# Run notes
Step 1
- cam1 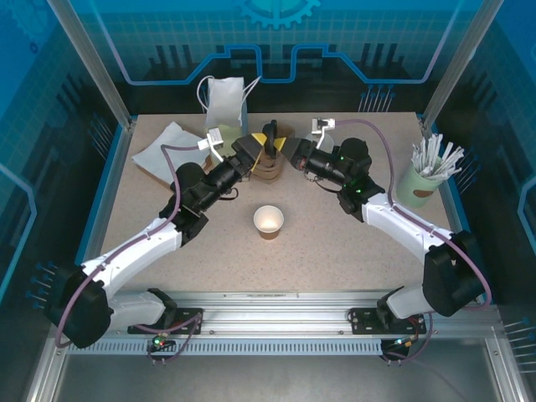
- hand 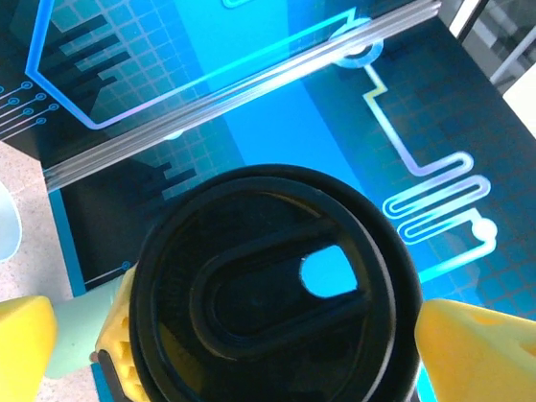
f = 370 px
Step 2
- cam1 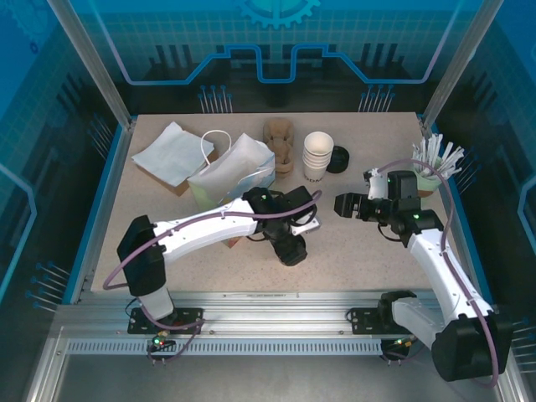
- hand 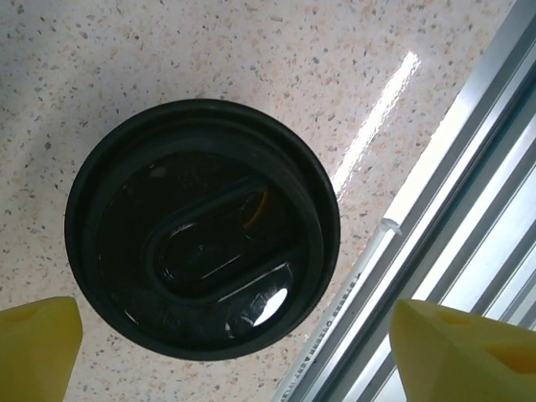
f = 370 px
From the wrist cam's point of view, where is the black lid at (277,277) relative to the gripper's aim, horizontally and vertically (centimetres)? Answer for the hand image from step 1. 1.2 cm to the right, 0.1 cm up
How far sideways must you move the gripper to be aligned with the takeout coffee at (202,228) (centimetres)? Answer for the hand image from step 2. 0.9 cm to the left
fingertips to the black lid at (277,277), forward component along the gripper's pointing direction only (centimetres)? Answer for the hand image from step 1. 1.3 cm
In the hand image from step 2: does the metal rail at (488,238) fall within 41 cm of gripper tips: Yes
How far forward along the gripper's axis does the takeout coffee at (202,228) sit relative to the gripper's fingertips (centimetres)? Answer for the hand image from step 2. 2.2 cm
